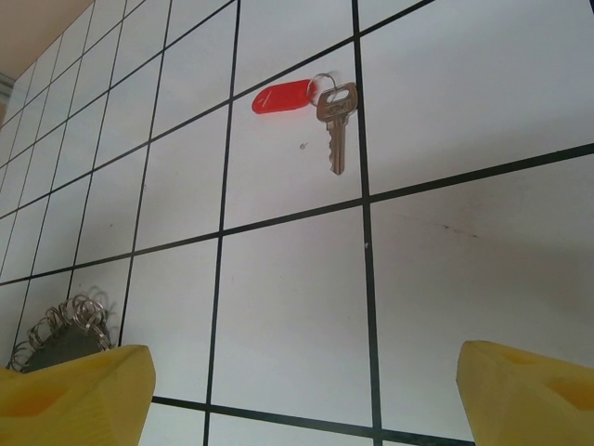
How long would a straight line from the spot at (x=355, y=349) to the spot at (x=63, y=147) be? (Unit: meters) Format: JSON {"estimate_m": 0.445}
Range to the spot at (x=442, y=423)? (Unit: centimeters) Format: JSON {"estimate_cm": 13.2}
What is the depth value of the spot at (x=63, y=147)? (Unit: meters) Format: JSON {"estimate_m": 0.441}
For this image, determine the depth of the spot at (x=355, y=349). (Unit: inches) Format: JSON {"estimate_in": 6.3}
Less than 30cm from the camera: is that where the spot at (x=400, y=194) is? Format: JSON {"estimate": true}
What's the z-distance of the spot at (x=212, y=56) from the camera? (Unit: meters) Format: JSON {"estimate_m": 0.293}
